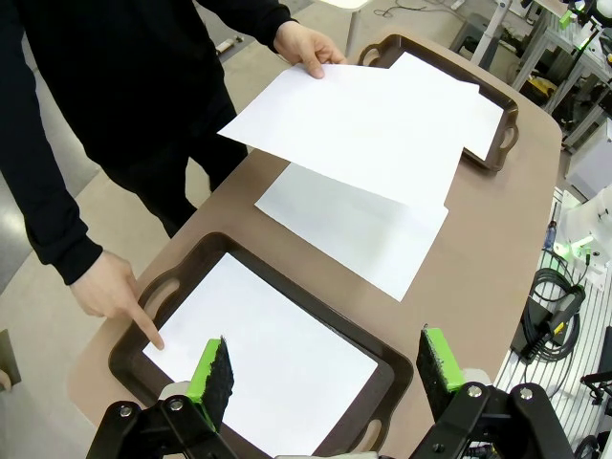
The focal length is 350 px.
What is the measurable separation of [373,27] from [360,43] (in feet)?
1.147

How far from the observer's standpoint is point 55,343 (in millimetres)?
1247

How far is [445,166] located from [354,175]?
4.06 inches

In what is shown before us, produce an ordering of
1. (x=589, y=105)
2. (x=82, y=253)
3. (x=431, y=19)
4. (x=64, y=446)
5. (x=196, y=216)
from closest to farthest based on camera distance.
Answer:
(x=82, y=253) → (x=196, y=216) → (x=64, y=446) → (x=589, y=105) → (x=431, y=19)

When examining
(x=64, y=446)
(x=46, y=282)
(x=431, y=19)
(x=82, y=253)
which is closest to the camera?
(x=82, y=253)

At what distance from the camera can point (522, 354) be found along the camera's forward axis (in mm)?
642

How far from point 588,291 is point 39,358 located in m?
2.144

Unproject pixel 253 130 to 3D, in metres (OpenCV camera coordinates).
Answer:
(-0.068, -0.139, 0.459)

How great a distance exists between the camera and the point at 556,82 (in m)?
1.916

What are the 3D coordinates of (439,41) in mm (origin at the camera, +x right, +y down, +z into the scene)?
(1040, -1449, 2222)

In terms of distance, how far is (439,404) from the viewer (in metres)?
0.100

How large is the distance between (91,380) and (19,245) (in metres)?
1.546

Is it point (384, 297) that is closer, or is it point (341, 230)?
point (384, 297)

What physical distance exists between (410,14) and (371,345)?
2814 millimetres

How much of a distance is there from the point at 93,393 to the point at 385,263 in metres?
0.536

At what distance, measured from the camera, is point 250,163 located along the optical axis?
0.625 metres

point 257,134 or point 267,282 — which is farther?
point 267,282

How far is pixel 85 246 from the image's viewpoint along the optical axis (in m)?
0.398

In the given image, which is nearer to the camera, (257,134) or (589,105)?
(257,134)

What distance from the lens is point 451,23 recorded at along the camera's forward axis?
7.788 feet

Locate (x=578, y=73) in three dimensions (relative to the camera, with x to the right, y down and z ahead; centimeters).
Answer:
(164.2, -94.4, 142.6)

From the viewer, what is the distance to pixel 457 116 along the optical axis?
38.9cm

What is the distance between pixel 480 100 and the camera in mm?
742
